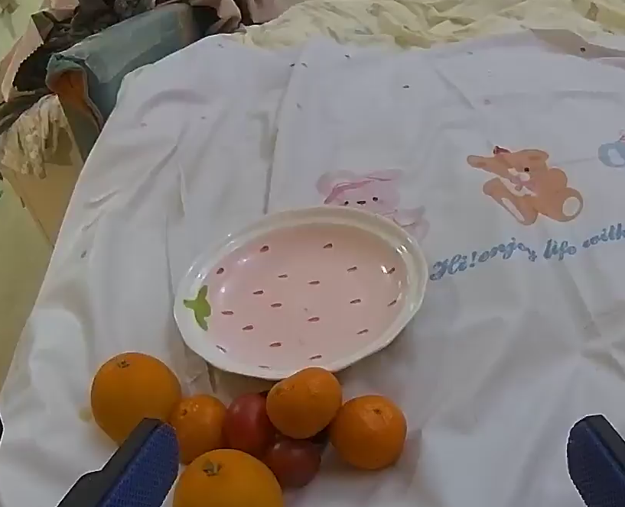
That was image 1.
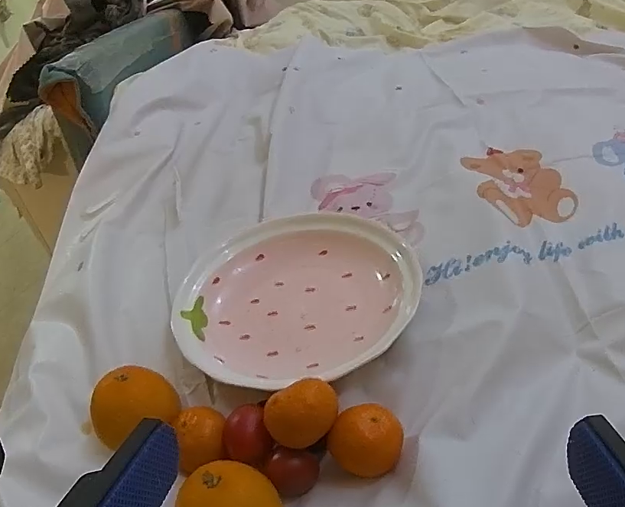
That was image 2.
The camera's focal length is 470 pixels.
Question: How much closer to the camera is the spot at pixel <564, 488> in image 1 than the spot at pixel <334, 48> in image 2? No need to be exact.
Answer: 65 centimeters

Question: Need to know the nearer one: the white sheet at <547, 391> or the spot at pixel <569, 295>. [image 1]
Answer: The white sheet at <547, 391>

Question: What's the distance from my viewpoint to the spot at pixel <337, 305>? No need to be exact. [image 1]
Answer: 37 centimeters

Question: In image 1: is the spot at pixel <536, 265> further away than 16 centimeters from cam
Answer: Yes

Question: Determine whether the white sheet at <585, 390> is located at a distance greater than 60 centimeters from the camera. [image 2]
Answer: No

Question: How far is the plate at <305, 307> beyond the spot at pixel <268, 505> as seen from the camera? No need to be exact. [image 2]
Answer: 16 centimeters

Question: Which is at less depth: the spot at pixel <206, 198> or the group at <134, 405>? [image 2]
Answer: The group at <134, 405>

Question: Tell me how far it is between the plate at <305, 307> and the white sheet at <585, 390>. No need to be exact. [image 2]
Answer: 22 centimeters

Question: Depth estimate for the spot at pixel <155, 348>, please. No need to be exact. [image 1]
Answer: 35 centimeters

